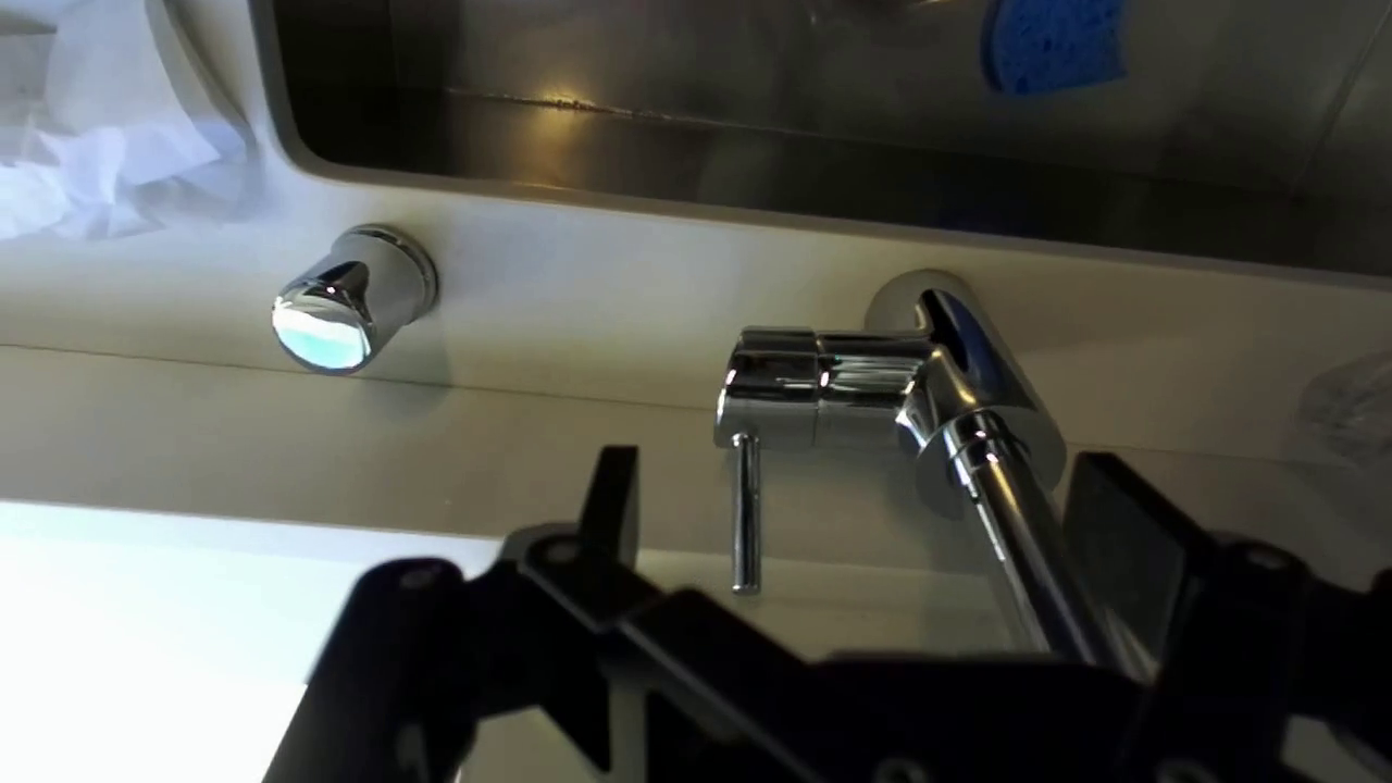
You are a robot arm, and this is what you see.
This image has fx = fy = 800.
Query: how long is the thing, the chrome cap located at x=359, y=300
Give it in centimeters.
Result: I'd say 7.2 centimeters.
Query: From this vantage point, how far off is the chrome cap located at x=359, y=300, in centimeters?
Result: Estimated at 30.7 centimeters.
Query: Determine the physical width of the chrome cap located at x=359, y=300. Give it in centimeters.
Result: I'd estimate 4.1 centimeters.
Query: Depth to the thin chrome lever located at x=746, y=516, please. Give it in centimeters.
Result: Its depth is about 28.4 centimeters.
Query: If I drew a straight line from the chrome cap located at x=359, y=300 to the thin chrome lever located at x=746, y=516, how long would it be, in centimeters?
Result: Around 16.9 centimeters.
